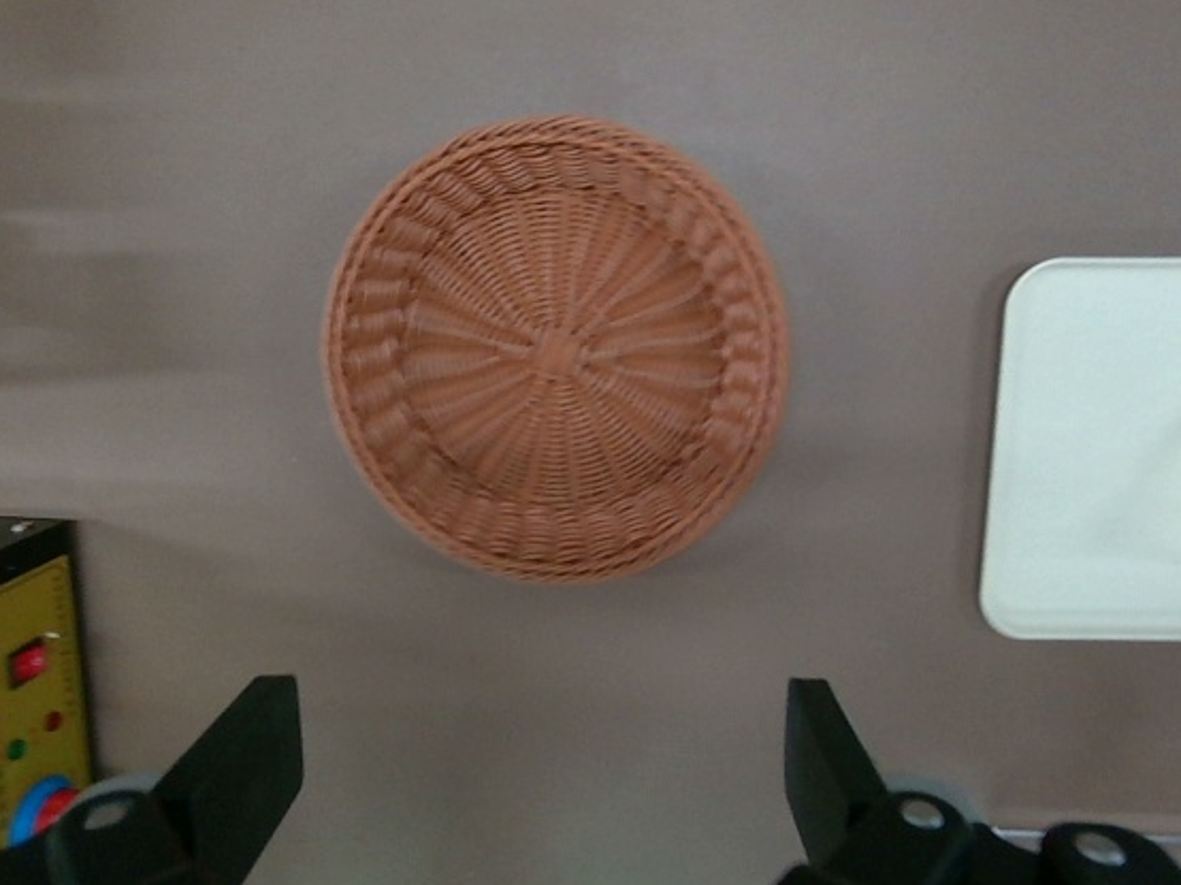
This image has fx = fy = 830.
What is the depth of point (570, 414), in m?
0.57
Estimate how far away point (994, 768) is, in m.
0.62
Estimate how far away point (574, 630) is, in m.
0.61
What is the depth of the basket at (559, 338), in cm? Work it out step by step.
Real size: about 29.1 cm
Opposite edges: (556, 118), (556, 581)
Size in pixels = 581 - 118 = 463 px
Distance from the camera = focal length * real size / size in pixels = 830 * 29.1 / 463 = 52.2 cm
